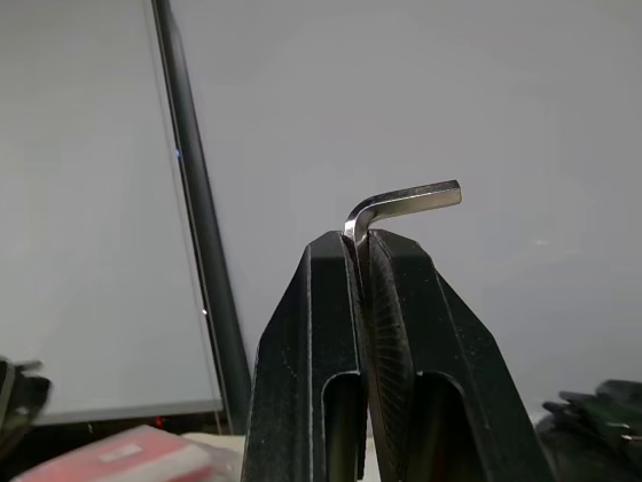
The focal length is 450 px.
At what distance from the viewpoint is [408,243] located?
0.272 ft

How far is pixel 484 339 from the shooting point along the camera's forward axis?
6.5cm

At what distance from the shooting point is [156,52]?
85.9 centimetres

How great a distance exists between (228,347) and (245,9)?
63.0 centimetres

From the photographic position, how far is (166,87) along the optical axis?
859 mm

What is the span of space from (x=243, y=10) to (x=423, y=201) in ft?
2.747

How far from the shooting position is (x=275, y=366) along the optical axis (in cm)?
6.3

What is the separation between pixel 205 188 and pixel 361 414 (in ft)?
2.762

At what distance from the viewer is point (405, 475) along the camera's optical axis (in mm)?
67

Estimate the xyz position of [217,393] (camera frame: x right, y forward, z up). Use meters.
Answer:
(-0.204, 0.889, -0.297)

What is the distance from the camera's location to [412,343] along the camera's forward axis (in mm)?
64

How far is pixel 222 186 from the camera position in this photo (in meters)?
0.845

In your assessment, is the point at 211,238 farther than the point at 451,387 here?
Yes

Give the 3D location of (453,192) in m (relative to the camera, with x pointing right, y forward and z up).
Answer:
(0.028, 0.098, 0.011)

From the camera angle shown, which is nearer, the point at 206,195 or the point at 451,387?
the point at 451,387

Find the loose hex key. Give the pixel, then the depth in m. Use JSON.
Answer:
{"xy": [404, 200], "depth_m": 0.099}

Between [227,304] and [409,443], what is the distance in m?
0.832
